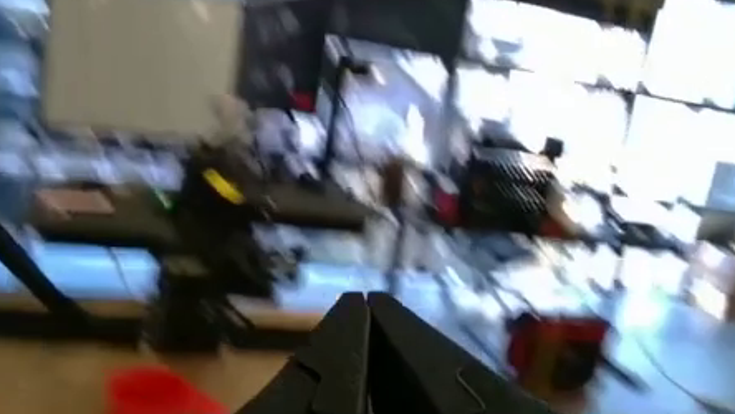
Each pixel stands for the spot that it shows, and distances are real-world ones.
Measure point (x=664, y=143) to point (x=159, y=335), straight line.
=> 3.73 meters
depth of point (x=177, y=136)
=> 2.90 meters
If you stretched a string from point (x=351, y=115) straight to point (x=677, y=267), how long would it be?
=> 2.62 meters
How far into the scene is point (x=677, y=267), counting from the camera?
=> 3.97 meters
